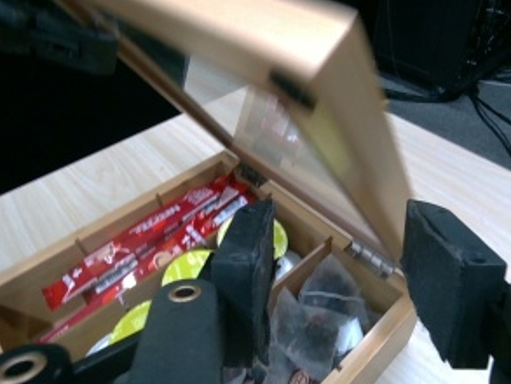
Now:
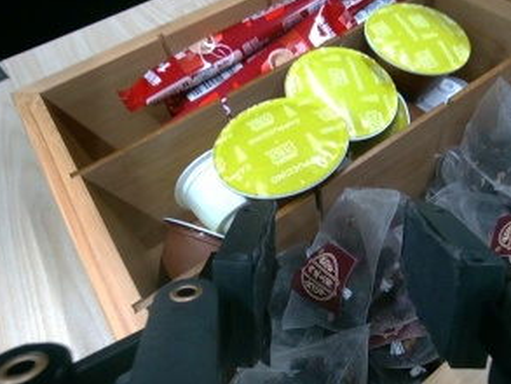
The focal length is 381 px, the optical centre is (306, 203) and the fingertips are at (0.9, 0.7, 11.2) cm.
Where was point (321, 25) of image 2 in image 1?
[190, 232]
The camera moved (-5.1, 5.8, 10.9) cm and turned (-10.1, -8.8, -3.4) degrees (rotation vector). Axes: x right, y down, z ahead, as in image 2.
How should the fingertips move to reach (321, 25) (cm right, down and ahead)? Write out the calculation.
Match in image 1: (190, 232)
Lens distortion: small
Corrected for the turn = (190, 232) rotated by (10.1, 8.8, 3.4) degrees = (252, 160)
Parallax in y = 160 - 25 = 135 px
Pixels from centre = 160 - 203 = -43 px
Depth = (focal length * move down - pixels from centre * move ahead) / parallax = (381 * 5.8 - (-43) * 10.9) / 135 = (2209.8 - (-468.7)) / 135 = 2678.5 / 135 = 19.8 cm
Right of the camera = (x - centre x) * depth / focal length = (321 - 306) * 19.8 / 381 = 0.8 cm
Down from the camera = (y - centre y) * depth / focal length = (25 - 203) * 19.8 / 381 = -9.3 cm
From the fingertips = (right, down, depth) - fingertips = (0.8, -9.3, 19.8) - (0.9, 0.7, 11.2) = (-0.1, -10.0, 8.6) cm
Between the fingers? no
